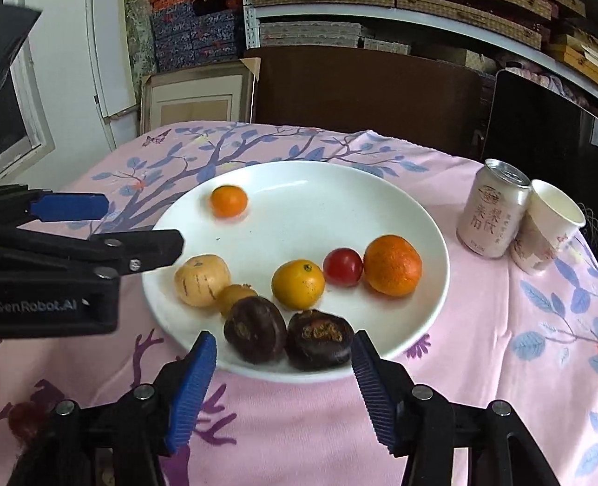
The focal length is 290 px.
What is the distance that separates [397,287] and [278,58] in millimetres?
1065

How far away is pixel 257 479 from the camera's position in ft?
0.40

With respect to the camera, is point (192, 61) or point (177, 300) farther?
point (192, 61)

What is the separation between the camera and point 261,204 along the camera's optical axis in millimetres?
307

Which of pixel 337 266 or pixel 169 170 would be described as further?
pixel 169 170

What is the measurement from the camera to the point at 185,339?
0.516 feet

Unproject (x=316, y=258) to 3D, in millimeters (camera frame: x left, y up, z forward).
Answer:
(-15, -13, 252)

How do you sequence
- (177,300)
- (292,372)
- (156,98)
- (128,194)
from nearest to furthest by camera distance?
(292,372) < (177,300) < (128,194) < (156,98)

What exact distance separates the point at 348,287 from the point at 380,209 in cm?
10.5

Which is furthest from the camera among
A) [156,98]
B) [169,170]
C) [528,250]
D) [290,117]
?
[156,98]

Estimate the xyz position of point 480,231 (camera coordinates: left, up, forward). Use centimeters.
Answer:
(-18.2, 1.5, 24.7)

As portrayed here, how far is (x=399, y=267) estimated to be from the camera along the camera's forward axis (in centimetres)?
18.7

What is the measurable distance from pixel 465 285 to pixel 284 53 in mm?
1050

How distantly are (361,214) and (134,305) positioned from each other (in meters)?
0.24

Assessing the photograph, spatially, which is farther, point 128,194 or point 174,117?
point 174,117

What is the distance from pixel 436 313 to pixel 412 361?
39mm

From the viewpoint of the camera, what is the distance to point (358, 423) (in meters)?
0.15

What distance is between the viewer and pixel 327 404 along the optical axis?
159 mm

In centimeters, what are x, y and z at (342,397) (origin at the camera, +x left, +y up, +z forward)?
(-2.9, -9.8, 16.2)

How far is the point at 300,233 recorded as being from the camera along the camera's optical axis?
0.906ft

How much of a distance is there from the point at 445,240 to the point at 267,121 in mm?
986

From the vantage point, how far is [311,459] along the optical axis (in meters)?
0.13

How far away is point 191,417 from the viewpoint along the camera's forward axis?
0.08m
